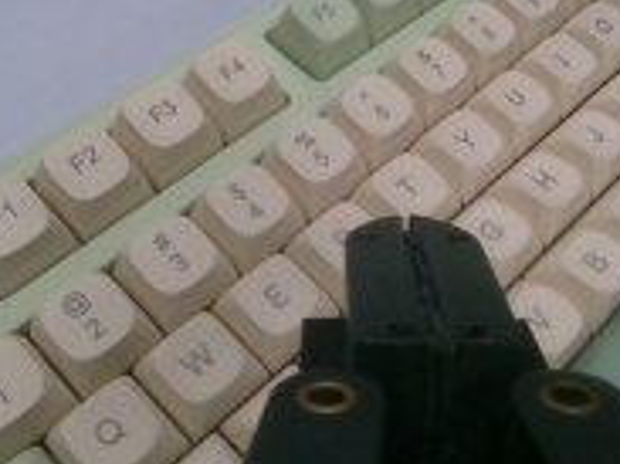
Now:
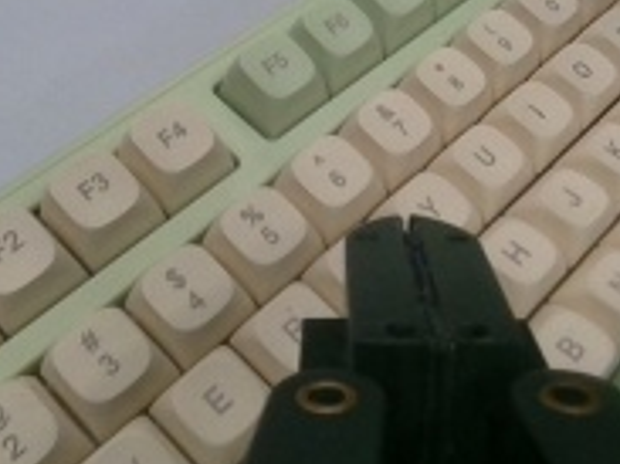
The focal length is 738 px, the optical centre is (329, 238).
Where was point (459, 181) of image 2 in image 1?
[492, 118]
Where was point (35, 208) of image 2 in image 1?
[110, 128]
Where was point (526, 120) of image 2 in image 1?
[553, 67]
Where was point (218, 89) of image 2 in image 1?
[270, 36]
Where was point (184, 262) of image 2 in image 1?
[245, 178]
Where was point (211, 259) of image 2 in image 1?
[270, 176]
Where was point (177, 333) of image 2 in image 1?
[239, 238]
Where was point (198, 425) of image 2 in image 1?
[258, 317]
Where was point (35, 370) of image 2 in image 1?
[110, 270]
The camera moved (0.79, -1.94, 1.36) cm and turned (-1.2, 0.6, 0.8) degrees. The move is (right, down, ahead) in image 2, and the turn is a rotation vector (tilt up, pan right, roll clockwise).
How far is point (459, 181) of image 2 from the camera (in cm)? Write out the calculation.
Match in image 1: (492, 118)
Lens distortion: small
With the camera's turn undone = (492, 118) rotated by (1.2, -0.6, -0.8) degrees = (483, 100)
Disparity in y = 100 − 181 = -81 px
Pixels from centre = 100 − 238 = -138 px
Depth = (focal length × move down − pixels from centre × move ahead) / disparity = (738 × (-1.94) − (-138) × 1.36) / (-81) = (-1431.72 − (-187.68)) / (-81) = -1244.04 / (-81) = 15.4 cm
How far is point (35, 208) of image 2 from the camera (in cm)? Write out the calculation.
Match in image 1: (110, 128)
Lens distortion: small
With the camera's turn undone = (110, 128) rotated by (1.2, -0.6, -0.8) degrees = (99, 115)
Disparity in y = 115 − 208 = -93 px
Pixels from centre = 115 − 238 = -123 px
Depth = (focal length × move down − pixels from centre × move ahead) / disparity = (738 × (-1.94) − (-123) × 1.36) / (-93) = (-1431.72 − (-167.28)) / (-93) = -1264.44 / (-93) = 13.6 cm
